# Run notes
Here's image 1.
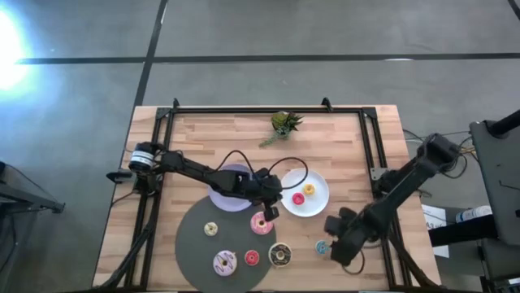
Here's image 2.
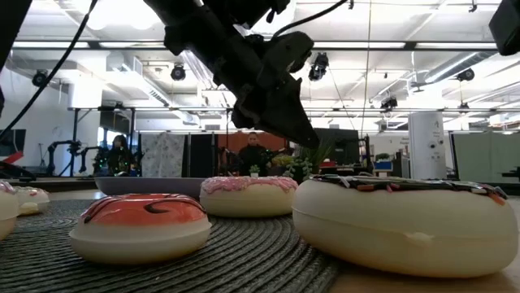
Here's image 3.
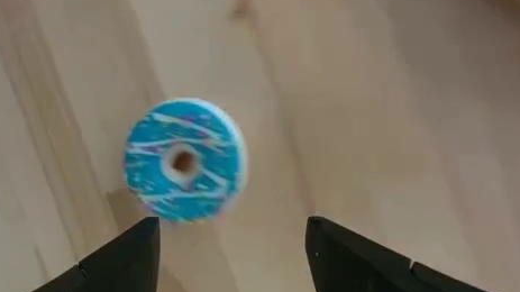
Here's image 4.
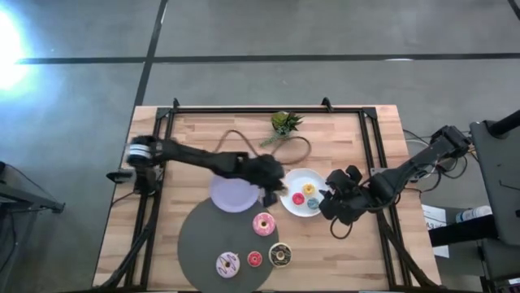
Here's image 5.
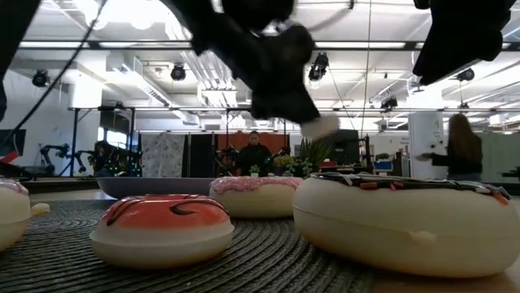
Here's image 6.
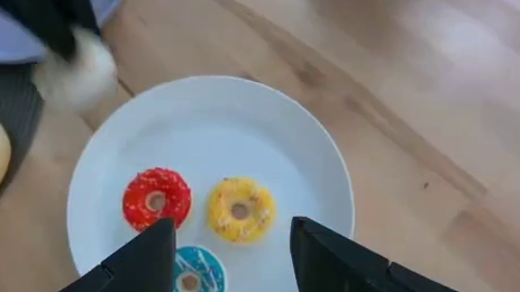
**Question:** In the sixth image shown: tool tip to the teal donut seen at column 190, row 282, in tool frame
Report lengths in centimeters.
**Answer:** Left: 2.1 cm, down: 9.2 cm and forward: 10.2 cm.

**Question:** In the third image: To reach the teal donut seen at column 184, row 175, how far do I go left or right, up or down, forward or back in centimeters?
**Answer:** Left: 1.9 cm, up: 0.8 cm and forward: 3.3 cm.

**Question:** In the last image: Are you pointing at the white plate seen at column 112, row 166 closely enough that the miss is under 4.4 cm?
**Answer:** No.

